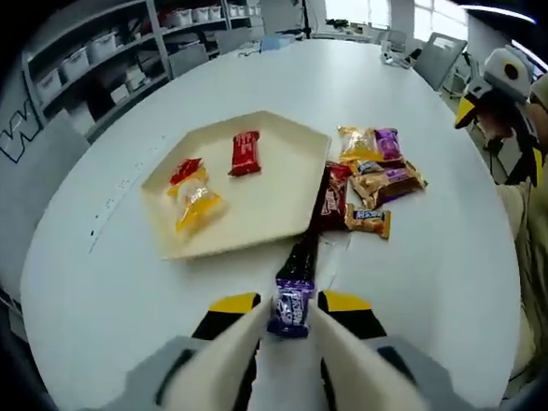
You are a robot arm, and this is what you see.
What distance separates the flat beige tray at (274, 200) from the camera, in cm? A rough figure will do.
About 18 cm.
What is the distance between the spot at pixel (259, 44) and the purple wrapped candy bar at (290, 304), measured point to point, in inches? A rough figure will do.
About 66 in.
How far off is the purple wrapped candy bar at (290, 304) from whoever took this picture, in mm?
About 116 mm.
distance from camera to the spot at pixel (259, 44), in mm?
About 1145 mm.
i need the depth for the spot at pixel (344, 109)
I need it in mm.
About 290 mm.
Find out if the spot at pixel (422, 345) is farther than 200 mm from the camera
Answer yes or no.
No.
